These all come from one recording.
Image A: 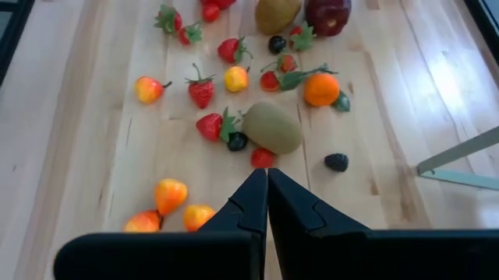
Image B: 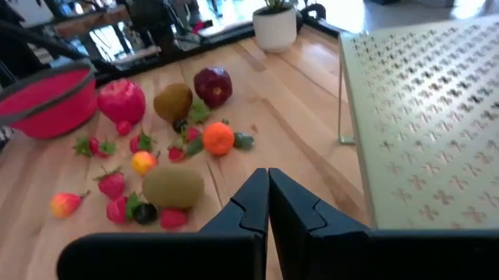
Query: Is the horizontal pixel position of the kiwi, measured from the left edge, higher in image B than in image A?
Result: no
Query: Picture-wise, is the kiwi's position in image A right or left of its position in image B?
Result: right
